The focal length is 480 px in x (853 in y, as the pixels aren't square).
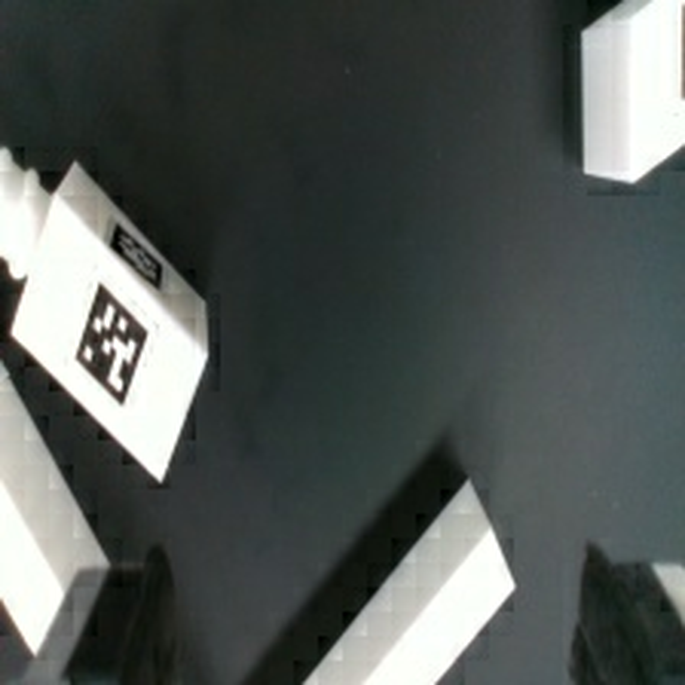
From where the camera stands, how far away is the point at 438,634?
0.707ft

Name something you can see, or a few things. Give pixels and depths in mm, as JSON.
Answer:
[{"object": "tagged leg", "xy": [117, 337], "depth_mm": 181}]

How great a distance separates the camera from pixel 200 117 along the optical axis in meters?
0.206

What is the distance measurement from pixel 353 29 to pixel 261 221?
6.1cm

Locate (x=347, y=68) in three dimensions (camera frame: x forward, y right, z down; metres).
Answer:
(0.209, 0.000, -0.065)

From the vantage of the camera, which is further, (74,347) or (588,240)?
(588,240)

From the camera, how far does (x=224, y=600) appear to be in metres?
0.236

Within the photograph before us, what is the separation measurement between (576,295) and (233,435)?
166 millimetres

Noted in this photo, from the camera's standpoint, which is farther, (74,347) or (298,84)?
(298,84)

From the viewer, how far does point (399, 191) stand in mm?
217

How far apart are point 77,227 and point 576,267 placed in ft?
0.698

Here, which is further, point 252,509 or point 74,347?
point 252,509

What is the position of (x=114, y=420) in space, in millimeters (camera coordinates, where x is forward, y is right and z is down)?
(185, -89, 18)

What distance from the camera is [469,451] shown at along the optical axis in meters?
0.237

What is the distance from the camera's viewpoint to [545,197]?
0.224m

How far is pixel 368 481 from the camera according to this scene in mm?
234

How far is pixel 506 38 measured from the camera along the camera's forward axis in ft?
0.699

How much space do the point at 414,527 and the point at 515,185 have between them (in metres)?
0.104
